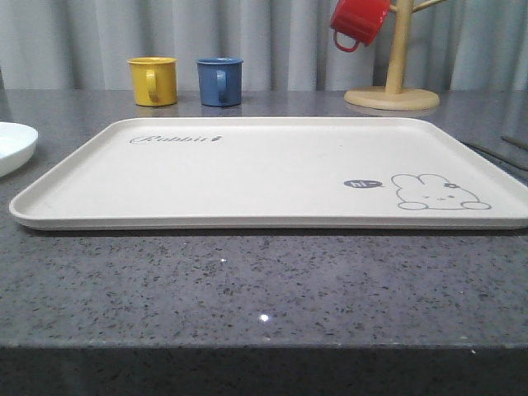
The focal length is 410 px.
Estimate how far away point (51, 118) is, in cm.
79.5
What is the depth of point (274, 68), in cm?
81.6
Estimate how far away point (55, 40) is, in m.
0.748
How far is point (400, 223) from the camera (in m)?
0.265
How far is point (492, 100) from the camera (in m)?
0.849
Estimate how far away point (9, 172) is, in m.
0.359
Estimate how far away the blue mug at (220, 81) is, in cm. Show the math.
Real size ≈ 6.4 cm
Opposite edges: (200, 81), (241, 81)
Apparent size = 241 − 200 = 41 px
Depth = focal length × real size / apparent size = 410 × 6.4 / 41 = 64.0 cm
